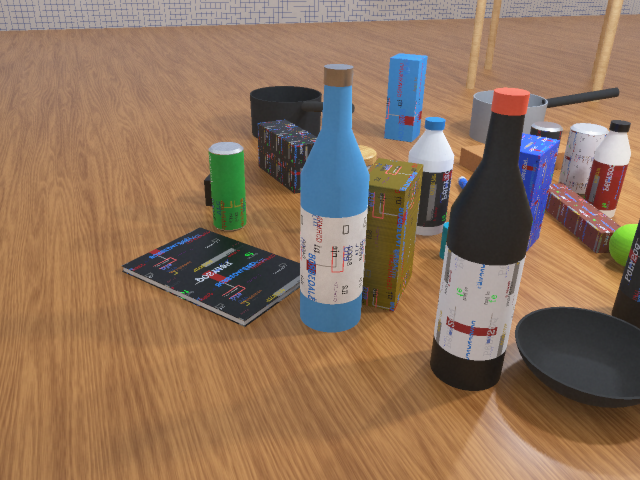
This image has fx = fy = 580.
the surface at 564,176 / the surface at 393,283 distance - 56 centimeters
distant one of the bottle located at 333,214, the surface at 564,176 - the surface at 564,176
the bottle located at 333,214 distance from the surface at 180,142 - 81 centimeters
